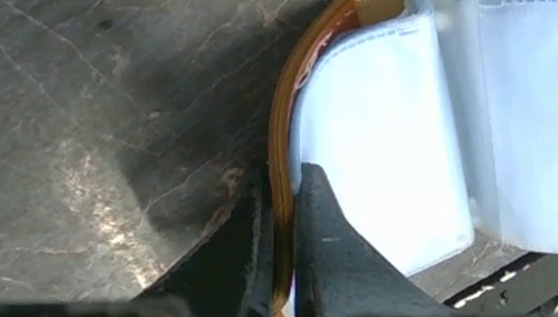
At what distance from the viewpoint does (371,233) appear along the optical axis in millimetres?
170

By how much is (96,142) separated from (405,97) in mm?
68

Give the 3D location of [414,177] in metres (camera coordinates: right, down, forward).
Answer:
(0.034, 0.005, 0.165)

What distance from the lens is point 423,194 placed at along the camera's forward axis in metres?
0.17

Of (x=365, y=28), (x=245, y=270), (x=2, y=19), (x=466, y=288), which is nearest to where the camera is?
(x=245, y=270)

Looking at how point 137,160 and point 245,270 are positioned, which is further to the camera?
point 137,160

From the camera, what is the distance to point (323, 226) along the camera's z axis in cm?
10.6

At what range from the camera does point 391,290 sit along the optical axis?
0.08 m

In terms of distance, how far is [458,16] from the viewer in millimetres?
138

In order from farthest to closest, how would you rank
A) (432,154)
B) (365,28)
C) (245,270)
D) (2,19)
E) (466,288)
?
(466,288), (432,154), (365,28), (2,19), (245,270)

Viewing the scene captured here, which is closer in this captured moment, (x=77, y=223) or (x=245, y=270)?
(x=245, y=270)

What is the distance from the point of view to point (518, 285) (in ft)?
0.87

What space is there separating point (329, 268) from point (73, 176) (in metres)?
0.07

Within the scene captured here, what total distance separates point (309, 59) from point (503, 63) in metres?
0.04

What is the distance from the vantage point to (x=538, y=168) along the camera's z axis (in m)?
0.16

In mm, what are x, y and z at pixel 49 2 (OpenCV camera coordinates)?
(-40, -27, 114)

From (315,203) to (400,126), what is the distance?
0.05 meters

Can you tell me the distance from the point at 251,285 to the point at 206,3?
0.06 metres

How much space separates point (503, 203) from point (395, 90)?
45mm

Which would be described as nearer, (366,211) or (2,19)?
(2,19)

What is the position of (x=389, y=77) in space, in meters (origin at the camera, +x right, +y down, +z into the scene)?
(0.024, -0.018, 0.145)

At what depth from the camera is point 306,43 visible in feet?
0.44

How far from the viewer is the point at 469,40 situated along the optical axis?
14.0cm
